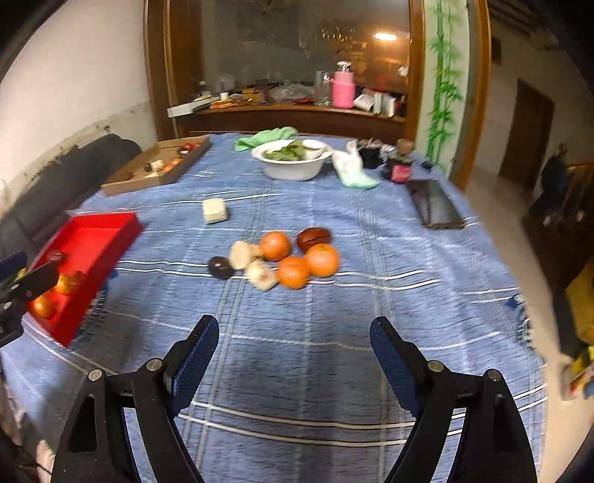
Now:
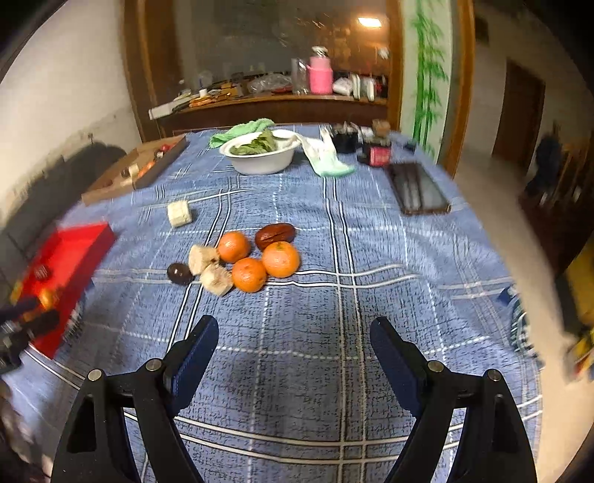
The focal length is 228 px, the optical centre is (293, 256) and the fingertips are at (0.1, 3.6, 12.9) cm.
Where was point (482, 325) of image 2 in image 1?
[494, 324]
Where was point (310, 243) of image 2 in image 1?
[346, 247]
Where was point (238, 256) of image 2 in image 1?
[281, 255]
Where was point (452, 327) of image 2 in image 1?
[471, 324]
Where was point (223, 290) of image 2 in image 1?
[269, 285]
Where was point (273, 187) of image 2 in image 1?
[305, 193]
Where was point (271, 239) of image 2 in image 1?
[313, 241]
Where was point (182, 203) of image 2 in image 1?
[218, 201]
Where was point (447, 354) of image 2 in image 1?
[467, 347]
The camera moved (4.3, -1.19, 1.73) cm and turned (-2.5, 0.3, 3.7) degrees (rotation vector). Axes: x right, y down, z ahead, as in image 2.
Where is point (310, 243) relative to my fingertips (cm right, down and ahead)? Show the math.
Same point in image 1: (346, 247)
Lens distortion: small
With the camera's turn undone = (346, 247) rotated by (2.5, -0.3, -3.7) degrees = (344, 234)
Shift in x = 344 - 310 = 34 px
Pixels from centre = 344 - 293 = 51 px
Depth = (focal length * move right - pixels from centre * move ahead) / shift = (228 * 4.3 - 51 * 1.73) / 34 = (980.4 - 88.23) / 34 = 892.17 / 34 = 26.2 cm
Right of the camera = (x - centre x) * depth / focal length = (310 - 293) * 26.2 / 228 = 2.0 cm
Down from the camera = (y - centre y) * depth / focal length = (243 - 256) * 26.2 / 228 = -1.5 cm
Offset = (right, down, depth) - fingertips = (2.0, -1.5, 26.2) - (0.1, 3.6, 12.9) = (1.9, -5.1, 13.3) cm
Would closing now pinch that exact spot? no
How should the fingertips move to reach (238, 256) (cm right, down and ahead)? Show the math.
Same point in image 1: (281, 255)
Lens distortion: small
With the camera's turn undone = (281, 255) rotated by (2.5, -0.3, -3.7) degrees = (279, 246)
Shift in x = 279 - 238 = 41 px
Pixels from centre = 279 - 293 = -14 px
Depth = (focal length * move right - pixels from centre * move ahead) / shift = (228 * 4.3 - (-14) * 1.73) / 41 = (980.4 - (-24.22)) / 41 = 1004.62 / 41 = 24.5 cm
Right of the camera ≈ -6.1 cm
Down from the camera ≈ 0.1 cm
Offset = (right, down, depth) - fingertips = (-6.1, 0.1, 24.5) - (0.1, 3.6, 12.9) = (-6.2, -3.5, 11.6) cm
Would closing now pinch that exact spot? no
